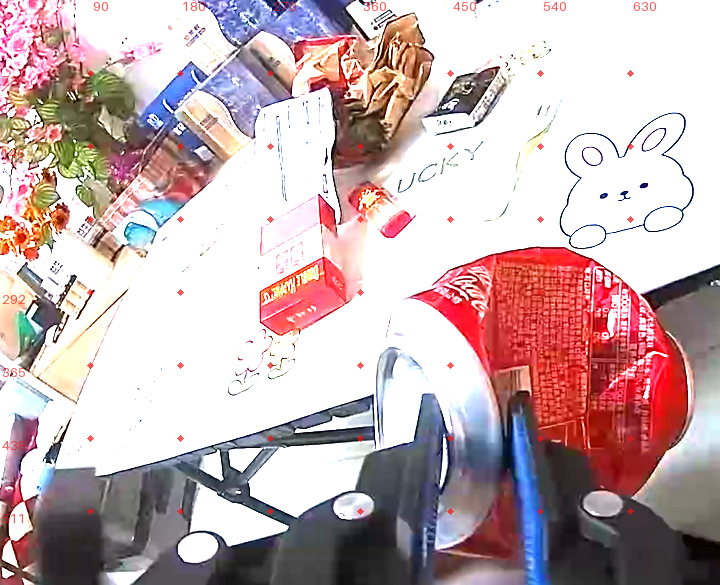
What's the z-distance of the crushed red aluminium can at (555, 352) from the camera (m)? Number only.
0.135
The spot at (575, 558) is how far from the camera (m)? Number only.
0.064
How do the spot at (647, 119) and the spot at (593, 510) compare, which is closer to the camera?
spot at (593, 510)
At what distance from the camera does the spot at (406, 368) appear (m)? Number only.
0.133
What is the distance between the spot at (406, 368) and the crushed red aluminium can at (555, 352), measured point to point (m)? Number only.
0.043
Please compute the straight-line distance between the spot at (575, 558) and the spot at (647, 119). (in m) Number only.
0.263
